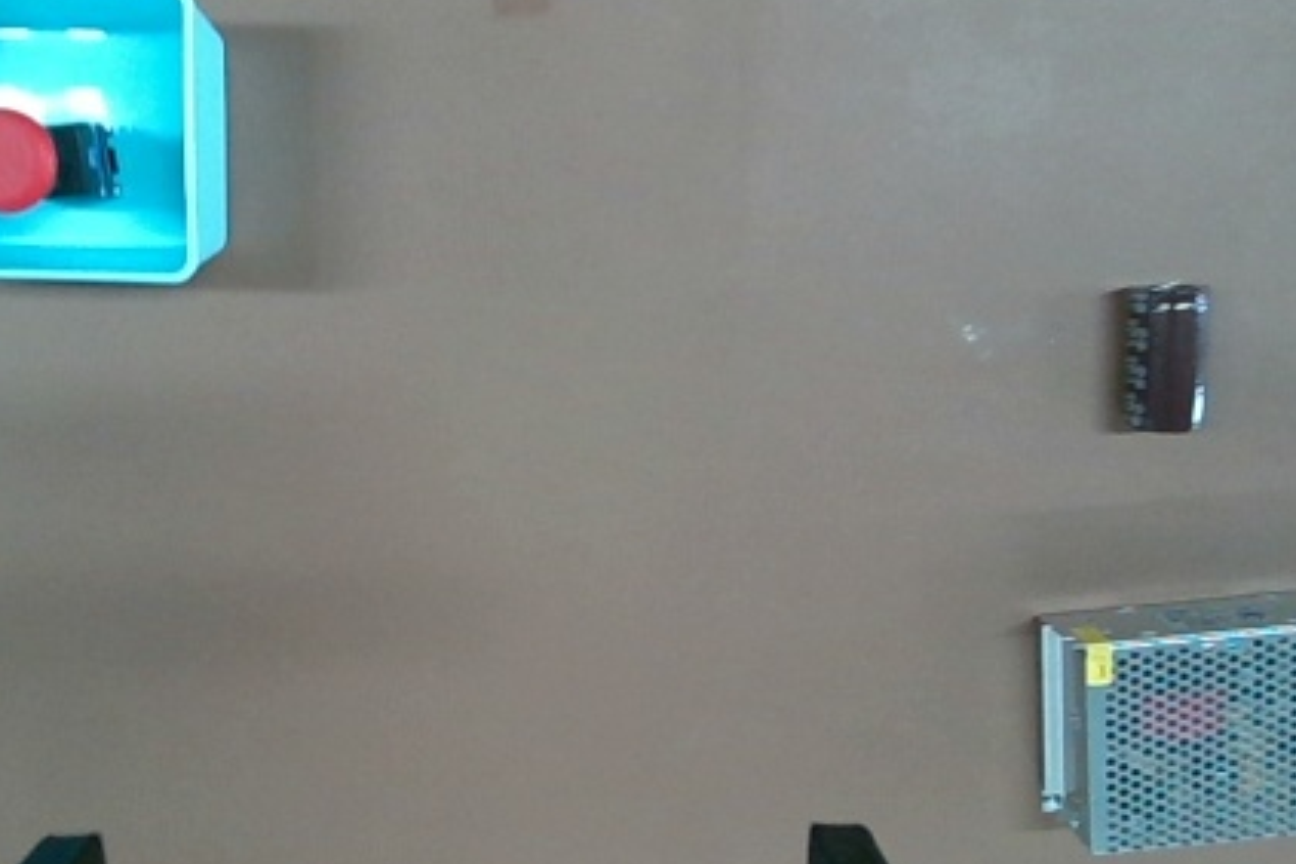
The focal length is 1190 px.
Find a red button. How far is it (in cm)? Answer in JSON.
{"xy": [1, 148], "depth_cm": 42.5}
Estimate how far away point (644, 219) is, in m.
0.51
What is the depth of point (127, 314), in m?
0.52
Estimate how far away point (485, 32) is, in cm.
49.6
